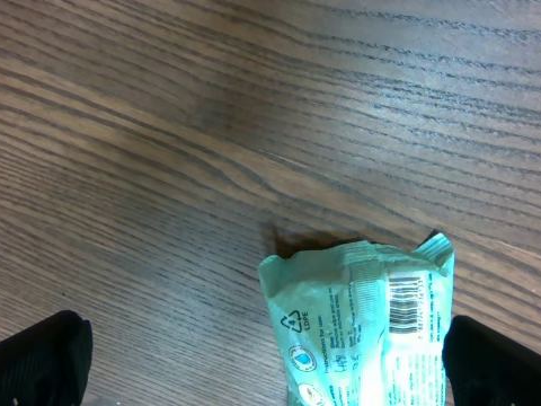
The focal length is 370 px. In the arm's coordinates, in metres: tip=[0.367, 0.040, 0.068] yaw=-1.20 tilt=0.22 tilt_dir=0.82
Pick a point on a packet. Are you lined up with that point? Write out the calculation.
Packet: pixel (357, 294)
Where the gripper would land: (275, 235)
Gap right in the picture ≈ 0.036 m
Gap up in the picture ≈ -0.018 m
Picture right, in the arm's axes = (cos(yaw), sin(yaw)) = (cos(-1.20), sin(-1.20)) = (0.362, -0.932)
Picture up, in the arm's axes = (-sin(yaw), cos(yaw)) = (0.932, 0.362)
Move = gap right * picture right + gap up * picture up = 0.036 * (0.362, -0.932) + (-0.018) * (0.932, 0.362) = (-0.004, -0.040) m
New position = tip + move = (0.367, 0.040) + (-0.004, -0.040) = (0.363, 0.000) m
Length of the move = sqrt((-0.004)^2 + (-0.040)^2) = 0.040 m
Lined up (within 0.02 m)? 0.040 >= 0.02, so no
